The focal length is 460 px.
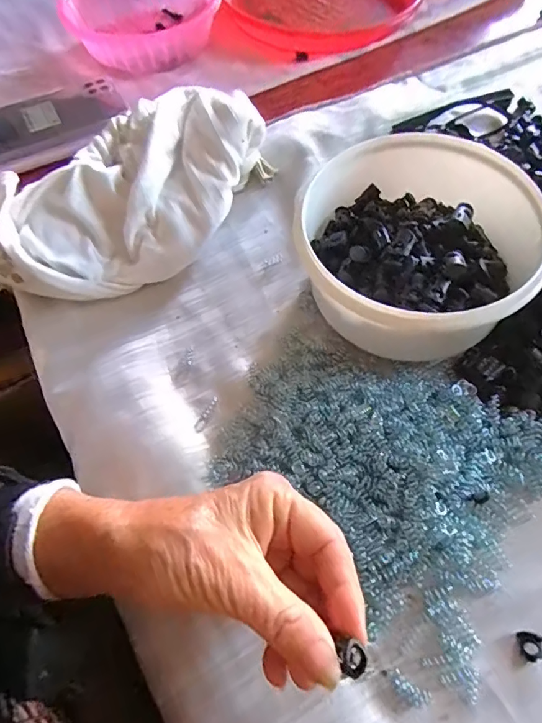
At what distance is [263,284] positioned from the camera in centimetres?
38.1

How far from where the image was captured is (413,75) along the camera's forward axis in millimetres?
497

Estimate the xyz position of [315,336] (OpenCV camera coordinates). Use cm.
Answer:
(3.4, -1.9, 34.8)

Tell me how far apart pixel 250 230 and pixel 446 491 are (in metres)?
0.27

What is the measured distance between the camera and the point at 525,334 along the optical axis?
31.6 cm

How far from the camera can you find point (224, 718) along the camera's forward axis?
0.25 meters

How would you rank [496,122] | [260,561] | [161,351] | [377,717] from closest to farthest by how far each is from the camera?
[260,561]
[377,717]
[161,351]
[496,122]

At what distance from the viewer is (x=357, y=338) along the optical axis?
317 mm

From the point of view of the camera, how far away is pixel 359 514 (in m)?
0.28

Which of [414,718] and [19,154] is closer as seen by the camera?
[414,718]

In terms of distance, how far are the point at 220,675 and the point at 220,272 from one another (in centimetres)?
27.7

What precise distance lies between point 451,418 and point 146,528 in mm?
192

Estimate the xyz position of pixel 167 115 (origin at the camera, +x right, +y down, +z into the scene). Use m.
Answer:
(-0.089, -0.213, 0.395)

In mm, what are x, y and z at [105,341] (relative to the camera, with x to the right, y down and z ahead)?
(-127, -16, 365)

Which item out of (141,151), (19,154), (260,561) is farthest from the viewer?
(19,154)

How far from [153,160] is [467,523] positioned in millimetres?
353

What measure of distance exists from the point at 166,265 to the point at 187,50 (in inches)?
13.51

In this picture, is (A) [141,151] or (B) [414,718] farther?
(A) [141,151]

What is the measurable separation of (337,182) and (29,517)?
282 mm

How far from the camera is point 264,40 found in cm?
68.6

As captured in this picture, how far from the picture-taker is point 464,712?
24.6cm

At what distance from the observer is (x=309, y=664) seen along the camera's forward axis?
7.53 inches
